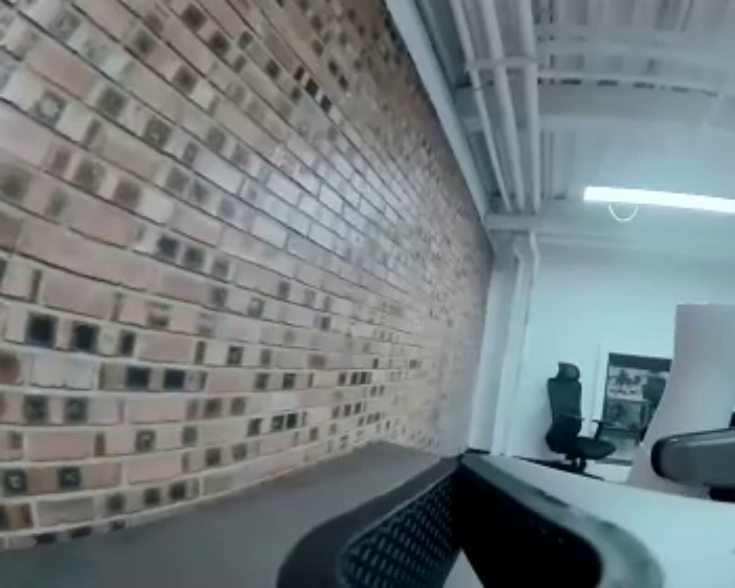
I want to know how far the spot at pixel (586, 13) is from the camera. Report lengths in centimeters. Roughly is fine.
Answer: It's roughly 105 cm from the lens.
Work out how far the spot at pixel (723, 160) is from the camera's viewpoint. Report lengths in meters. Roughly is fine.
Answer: Estimated at 1.36 m.
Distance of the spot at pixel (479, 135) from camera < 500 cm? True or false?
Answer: true
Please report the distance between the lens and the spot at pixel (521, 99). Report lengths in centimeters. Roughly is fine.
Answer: The spot at pixel (521, 99) sits about 152 cm away.
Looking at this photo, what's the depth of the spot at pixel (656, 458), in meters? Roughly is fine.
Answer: The camera is 0.10 m from the spot at pixel (656, 458).
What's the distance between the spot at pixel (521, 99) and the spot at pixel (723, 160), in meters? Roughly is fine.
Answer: 1.90 m or so.
